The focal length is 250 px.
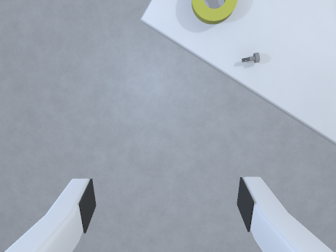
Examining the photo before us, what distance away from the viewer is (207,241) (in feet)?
3.914

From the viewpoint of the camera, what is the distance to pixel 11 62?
1147mm

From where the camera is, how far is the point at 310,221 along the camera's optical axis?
1.139 m

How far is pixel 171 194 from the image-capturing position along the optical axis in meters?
1.175

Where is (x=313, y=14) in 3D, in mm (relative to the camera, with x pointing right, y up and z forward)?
(210, 160, 365)

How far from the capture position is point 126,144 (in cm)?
115.8

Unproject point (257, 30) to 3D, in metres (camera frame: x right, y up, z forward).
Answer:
(0.133, 0.142, 0.373)

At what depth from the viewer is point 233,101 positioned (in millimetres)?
1093

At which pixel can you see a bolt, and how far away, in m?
(254, 58), 0.370 m

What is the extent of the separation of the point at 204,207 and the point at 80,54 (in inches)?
35.36

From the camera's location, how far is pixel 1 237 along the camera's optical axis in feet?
4.204

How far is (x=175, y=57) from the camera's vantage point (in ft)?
3.563
